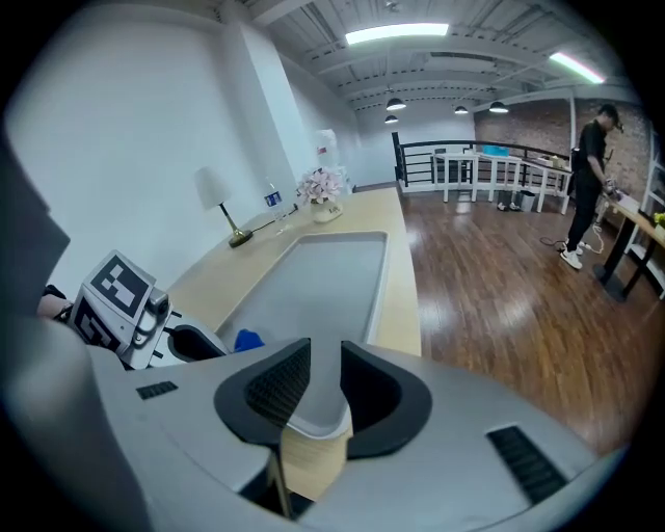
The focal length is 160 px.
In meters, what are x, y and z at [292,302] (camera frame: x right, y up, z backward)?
(-0.069, -0.074, -0.286)

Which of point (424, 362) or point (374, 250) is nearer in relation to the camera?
point (424, 362)

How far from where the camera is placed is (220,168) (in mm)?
847

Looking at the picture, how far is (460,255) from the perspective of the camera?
1.237m

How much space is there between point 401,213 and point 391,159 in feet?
15.157

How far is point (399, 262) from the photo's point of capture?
0.310 m

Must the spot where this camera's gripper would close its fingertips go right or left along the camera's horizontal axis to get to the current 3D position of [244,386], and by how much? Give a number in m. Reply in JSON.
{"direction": "left", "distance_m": 0.025}

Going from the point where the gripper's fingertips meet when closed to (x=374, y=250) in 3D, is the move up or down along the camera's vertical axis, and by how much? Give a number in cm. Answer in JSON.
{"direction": "up", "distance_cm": 8.1}

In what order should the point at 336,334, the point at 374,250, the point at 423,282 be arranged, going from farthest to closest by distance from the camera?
1. the point at 423,282
2. the point at 374,250
3. the point at 336,334

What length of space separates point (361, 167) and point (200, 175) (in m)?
4.737

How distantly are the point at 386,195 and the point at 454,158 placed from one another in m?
2.403

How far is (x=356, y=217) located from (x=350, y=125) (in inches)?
205.15

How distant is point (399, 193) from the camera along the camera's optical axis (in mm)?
2976

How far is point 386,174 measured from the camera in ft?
13.275

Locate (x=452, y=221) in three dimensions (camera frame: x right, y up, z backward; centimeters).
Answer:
(160.7, 54.3, -169.2)

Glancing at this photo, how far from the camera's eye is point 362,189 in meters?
3.885

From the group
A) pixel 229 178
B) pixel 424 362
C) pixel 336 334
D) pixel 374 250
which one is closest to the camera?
pixel 424 362

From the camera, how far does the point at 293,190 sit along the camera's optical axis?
4.111 ft

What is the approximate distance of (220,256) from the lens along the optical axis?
0.662 meters

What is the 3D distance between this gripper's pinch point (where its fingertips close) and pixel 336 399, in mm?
105

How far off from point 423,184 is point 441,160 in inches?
23.97

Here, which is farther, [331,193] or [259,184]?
[259,184]

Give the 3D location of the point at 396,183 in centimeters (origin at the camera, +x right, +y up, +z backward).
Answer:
(179.9, 214.0, -372.0)

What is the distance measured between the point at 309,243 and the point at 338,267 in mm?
163

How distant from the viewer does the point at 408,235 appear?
5.604 feet

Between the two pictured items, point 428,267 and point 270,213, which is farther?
point 428,267

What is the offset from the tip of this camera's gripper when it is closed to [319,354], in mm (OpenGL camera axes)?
(-6, -70, -86)
